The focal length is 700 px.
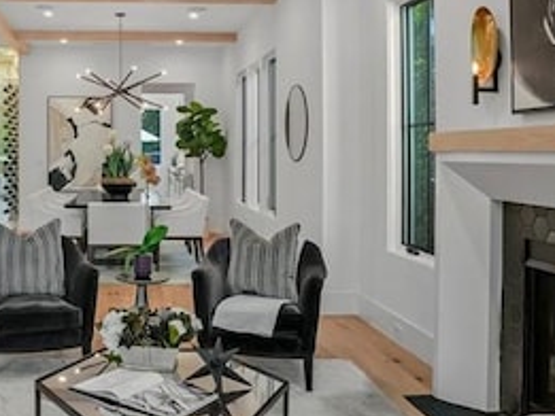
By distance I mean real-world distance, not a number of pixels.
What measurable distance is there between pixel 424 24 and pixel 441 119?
3.35 ft

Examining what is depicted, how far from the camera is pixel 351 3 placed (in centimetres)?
576

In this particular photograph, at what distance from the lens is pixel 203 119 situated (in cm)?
1053

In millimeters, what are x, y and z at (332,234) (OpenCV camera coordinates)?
(411, 203, 5813)

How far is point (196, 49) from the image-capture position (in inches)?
439

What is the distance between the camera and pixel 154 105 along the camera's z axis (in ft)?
36.2

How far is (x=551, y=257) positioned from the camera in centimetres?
345

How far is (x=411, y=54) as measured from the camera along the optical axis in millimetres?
5177

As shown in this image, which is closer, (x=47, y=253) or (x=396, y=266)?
(x=47, y=253)

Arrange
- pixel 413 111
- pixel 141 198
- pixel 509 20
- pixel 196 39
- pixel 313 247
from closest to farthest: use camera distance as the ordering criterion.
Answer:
pixel 509 20 → pixel 313 247 → pixel 413 111 → pixel 141 198 → pixel 196 39

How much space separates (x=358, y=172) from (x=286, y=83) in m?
1.73

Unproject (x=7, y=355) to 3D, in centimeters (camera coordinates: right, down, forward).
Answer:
(-165, 91, 412)

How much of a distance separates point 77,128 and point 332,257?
621cm

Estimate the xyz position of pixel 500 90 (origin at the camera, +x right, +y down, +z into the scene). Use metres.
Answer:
(1.08, -0.60, 3.75)

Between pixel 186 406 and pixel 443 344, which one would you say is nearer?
pixel 186 406

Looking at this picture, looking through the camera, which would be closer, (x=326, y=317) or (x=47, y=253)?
(x=47, y=253)

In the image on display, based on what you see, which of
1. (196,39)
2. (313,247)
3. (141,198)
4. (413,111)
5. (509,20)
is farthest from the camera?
(196,39)

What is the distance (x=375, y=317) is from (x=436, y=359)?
155 centimetres

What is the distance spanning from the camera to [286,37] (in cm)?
712

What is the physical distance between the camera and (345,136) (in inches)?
227

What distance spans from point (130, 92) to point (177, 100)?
58.2 inches

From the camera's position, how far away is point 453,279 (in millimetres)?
3943

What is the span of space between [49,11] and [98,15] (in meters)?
0.65
